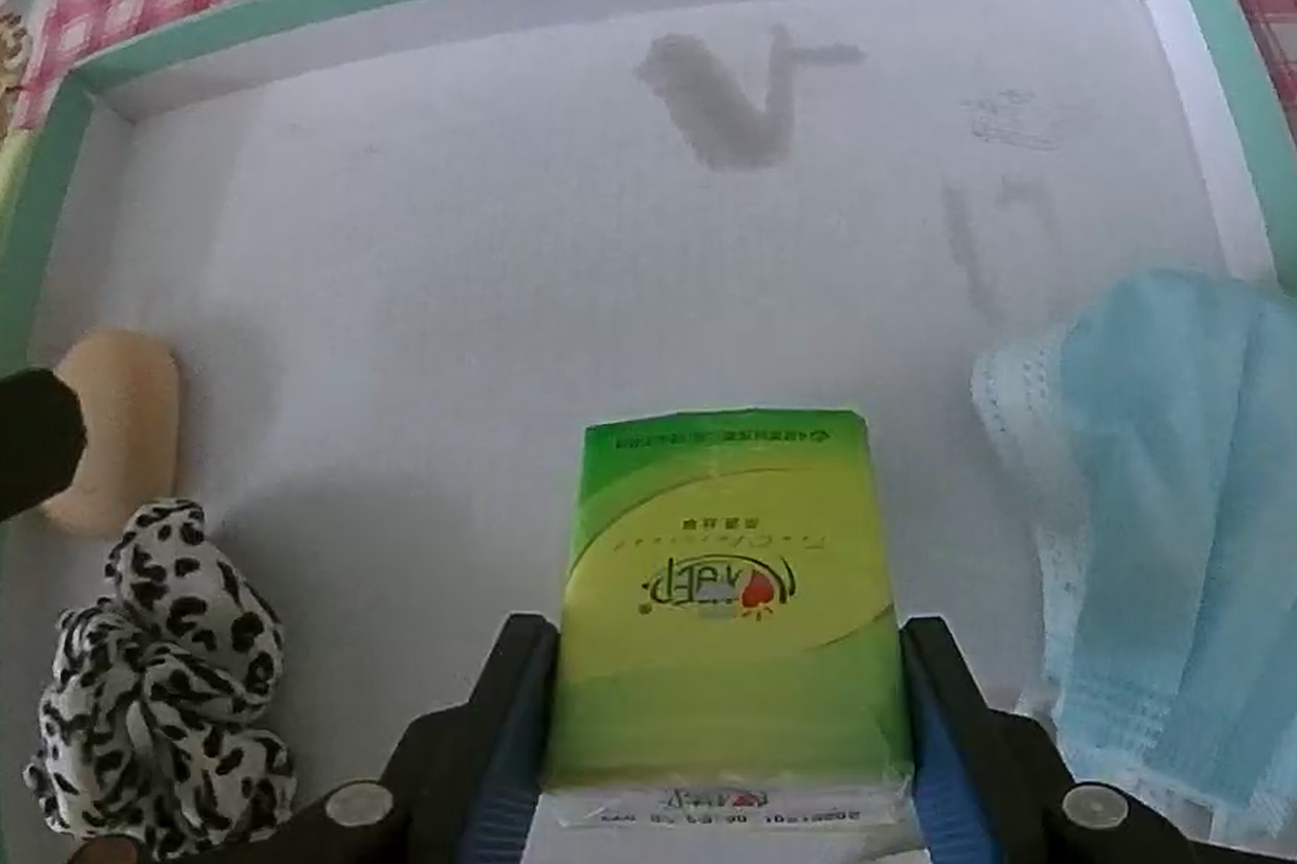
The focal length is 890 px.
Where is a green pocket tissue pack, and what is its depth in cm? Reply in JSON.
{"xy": [727, 672], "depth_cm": 10.5}
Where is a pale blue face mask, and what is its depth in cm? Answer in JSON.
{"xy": [1208, 452], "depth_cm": 11.4}
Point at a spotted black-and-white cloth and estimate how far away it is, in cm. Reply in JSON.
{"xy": [150, 745], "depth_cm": 12.9}
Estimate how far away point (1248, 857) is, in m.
0.07
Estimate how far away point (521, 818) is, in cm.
9.1
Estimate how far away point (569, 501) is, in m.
0.16
